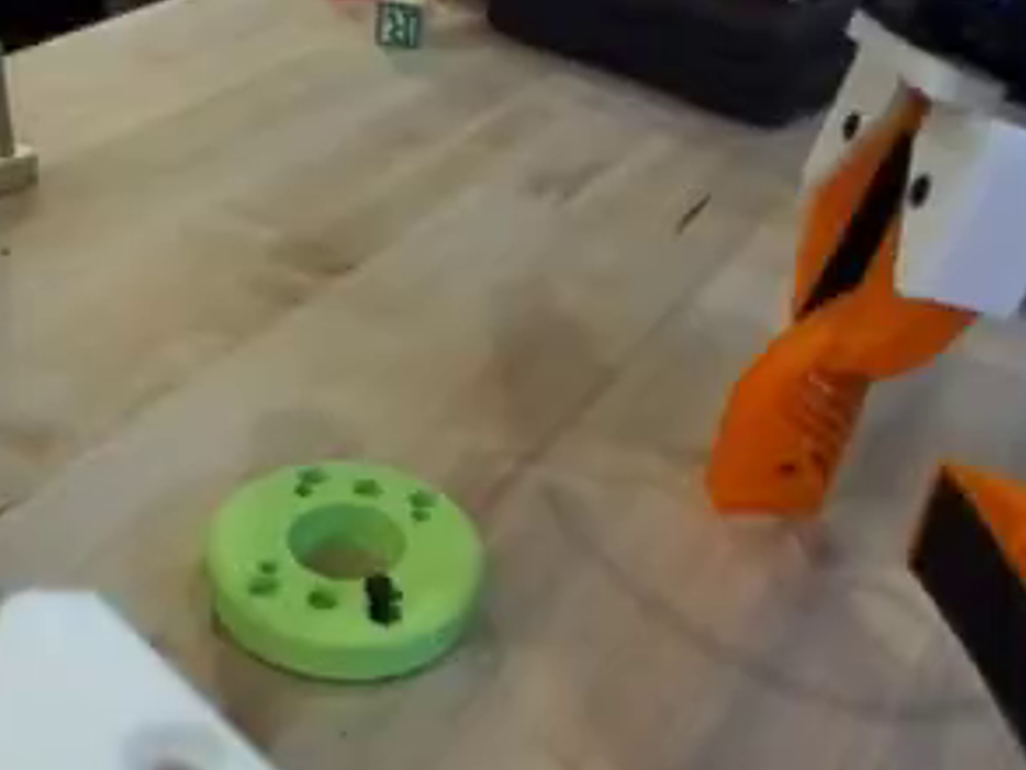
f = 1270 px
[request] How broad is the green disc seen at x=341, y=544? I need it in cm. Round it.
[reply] 9cm
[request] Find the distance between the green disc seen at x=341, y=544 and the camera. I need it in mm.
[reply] 427mm
